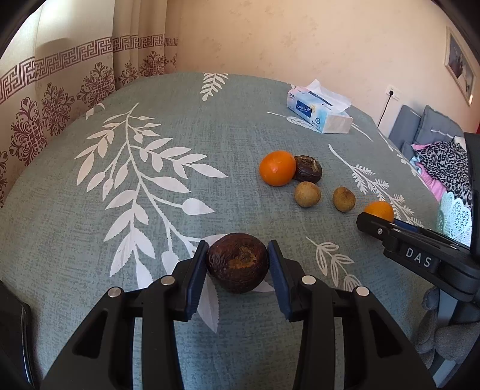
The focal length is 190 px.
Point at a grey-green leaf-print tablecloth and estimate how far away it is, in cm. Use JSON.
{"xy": [120, 210], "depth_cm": 14.7}
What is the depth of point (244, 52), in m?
0.793
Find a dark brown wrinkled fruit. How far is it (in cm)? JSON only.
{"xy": [237, 264], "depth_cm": 9.9}
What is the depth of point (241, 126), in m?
0.269
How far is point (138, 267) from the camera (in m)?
0.117
